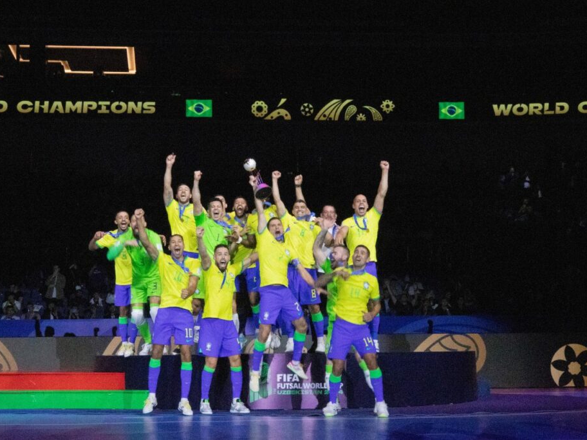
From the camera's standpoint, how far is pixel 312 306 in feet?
34.6

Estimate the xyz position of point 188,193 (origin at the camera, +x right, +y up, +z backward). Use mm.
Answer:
(-1368, 341, -10527)

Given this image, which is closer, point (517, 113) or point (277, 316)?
point (277, 316)

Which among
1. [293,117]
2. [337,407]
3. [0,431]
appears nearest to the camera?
[0,431]

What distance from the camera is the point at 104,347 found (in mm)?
12792

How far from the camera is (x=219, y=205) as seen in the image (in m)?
10.2

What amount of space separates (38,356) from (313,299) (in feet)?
16.6

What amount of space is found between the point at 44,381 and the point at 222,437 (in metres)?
4.24

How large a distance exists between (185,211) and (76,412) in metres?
2.89

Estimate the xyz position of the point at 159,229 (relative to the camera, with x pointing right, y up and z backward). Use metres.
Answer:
(-3.19, -0.22, -19.13)

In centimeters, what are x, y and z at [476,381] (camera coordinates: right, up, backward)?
(257, -227, -1138)

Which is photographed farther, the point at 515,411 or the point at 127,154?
the point at 127,154

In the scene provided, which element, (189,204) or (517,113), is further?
(517,113)

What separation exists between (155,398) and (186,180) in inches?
432

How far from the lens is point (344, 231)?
32.8 feet

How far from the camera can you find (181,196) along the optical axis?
34.4ft

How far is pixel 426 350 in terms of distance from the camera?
13.6m

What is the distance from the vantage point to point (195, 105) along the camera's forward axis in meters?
18.6

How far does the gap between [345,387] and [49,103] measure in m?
10.9

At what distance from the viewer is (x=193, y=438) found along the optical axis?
23.7ft

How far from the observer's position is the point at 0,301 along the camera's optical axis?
17188 mm

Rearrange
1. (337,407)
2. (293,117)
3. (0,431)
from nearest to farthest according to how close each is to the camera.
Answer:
(0,431), (337,407), (293,117)

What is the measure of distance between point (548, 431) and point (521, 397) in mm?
4084
